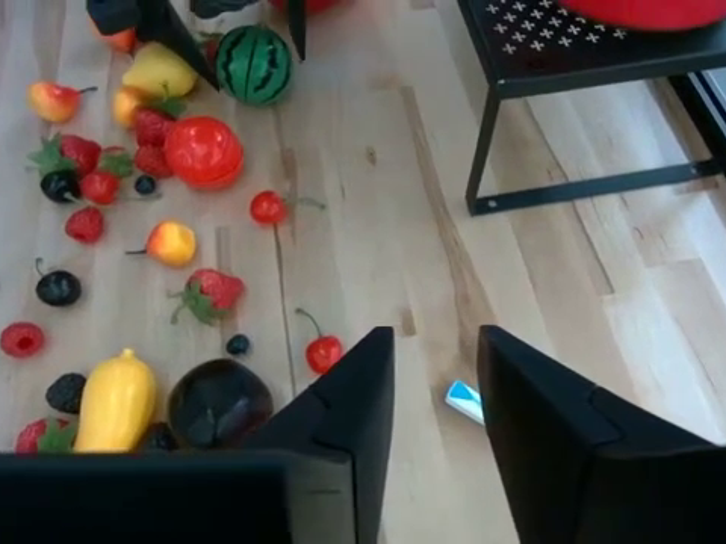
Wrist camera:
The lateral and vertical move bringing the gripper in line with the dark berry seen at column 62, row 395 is 21.3 cm left and 11.8 cm down.
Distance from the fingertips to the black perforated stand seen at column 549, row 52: 21.4 cm.
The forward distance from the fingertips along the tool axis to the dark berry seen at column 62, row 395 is 15.4 cm.
